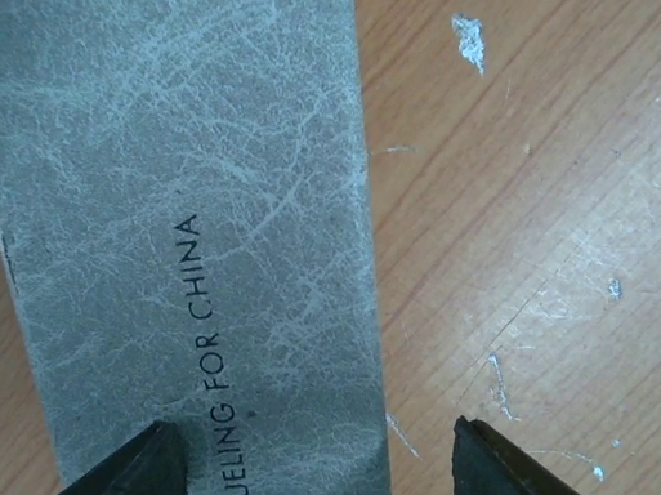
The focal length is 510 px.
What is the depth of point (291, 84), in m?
0.080
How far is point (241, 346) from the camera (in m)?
0.091
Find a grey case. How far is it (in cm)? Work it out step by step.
Location: (164, 111)
Endpoints: (9, 278), (371, 251)
Size in the image = √((371 - 9)² + (278 - 251)²) = 363 px
Actual size ≈ 6.3 cm
Depth = focal length × actual size / size in the image = 510 × 6.3 / 363 = 8.9 cm
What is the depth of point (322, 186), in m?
0.084
